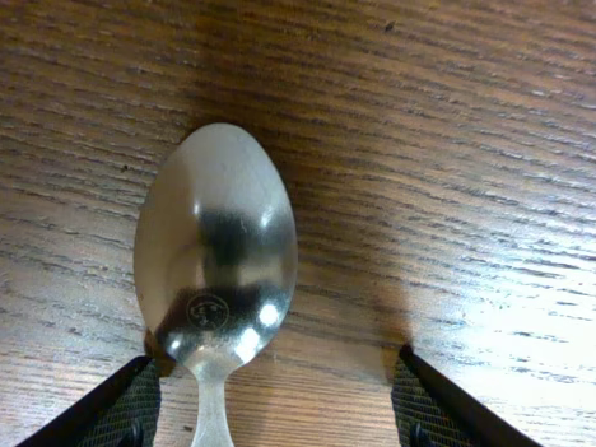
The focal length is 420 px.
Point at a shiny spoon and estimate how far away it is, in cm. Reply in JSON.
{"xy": [217, 240], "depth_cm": 6.7}
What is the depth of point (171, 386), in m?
0.101
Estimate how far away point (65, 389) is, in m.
0.103
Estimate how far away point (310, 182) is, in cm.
7.4
